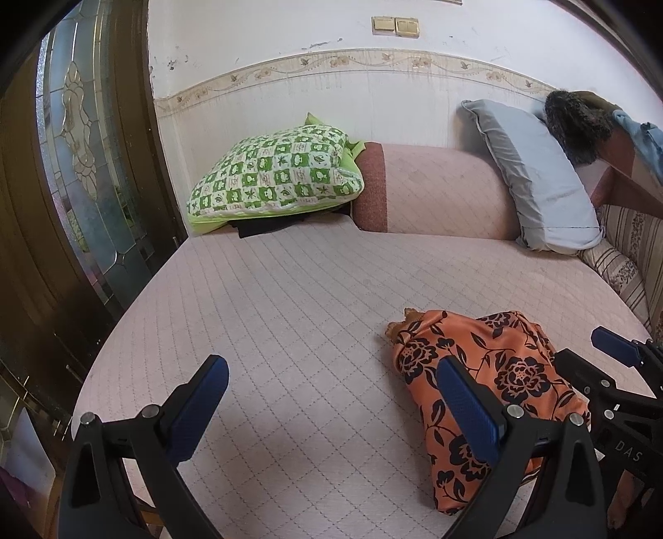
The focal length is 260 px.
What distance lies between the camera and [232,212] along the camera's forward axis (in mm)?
631

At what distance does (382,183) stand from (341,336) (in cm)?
47.7

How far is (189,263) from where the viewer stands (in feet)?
2.049

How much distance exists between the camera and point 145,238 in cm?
89.2

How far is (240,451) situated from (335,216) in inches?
26.62

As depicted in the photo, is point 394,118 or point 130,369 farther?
point 394,118

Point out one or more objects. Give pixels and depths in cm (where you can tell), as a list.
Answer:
- wooden glazed door (83, 166)
- garment (493, 382)
- grey pillow (539, 178)
- pink bolster (439, 191): 65.1 cm
- green checked pillow (274, 174): 57.9 cm
- striped cushion (632, 254)

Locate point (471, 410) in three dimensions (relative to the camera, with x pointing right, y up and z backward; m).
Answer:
(0.052, -0.047, -0.076)

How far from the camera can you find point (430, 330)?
0.327 meters

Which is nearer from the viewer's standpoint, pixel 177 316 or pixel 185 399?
pixel 185 399

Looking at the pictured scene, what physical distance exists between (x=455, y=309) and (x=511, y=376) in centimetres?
20.7

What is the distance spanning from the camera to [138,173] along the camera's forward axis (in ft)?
2.555

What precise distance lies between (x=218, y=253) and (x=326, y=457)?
0.581m

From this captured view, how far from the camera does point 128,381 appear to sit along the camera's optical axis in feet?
1.081

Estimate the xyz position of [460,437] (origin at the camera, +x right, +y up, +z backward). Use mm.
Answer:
(129, -151, -194)

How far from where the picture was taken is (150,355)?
381 mm

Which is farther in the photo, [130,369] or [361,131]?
[361,131]

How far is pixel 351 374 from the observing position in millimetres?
350
